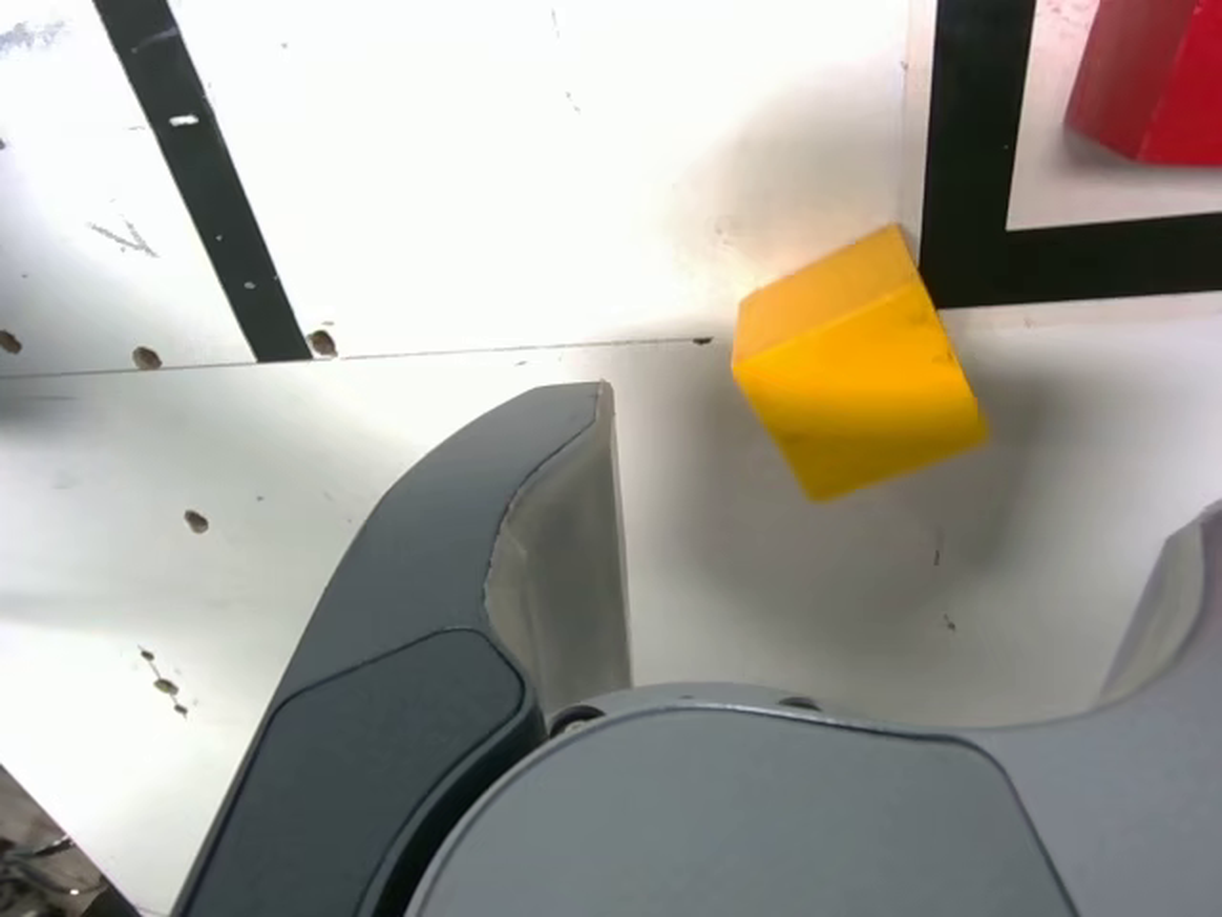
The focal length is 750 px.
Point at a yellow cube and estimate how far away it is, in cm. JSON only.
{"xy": [860, 365], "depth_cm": 14.7}
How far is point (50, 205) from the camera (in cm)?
21.1
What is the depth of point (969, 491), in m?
0.207
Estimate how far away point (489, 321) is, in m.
0.206
